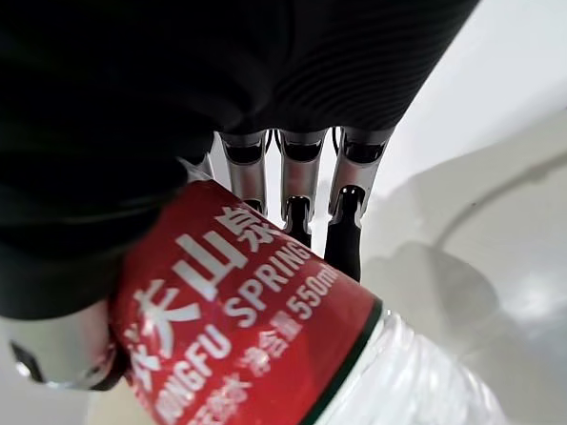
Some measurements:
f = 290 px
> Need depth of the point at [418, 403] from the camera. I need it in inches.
2.4 inches.
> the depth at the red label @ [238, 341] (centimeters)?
6.2 centimeters.
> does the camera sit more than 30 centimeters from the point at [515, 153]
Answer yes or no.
No.
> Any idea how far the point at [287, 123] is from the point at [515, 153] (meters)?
0.126 meters.
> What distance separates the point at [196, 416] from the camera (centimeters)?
6.0 centimeters.
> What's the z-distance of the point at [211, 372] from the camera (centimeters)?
6.1 centimeters.
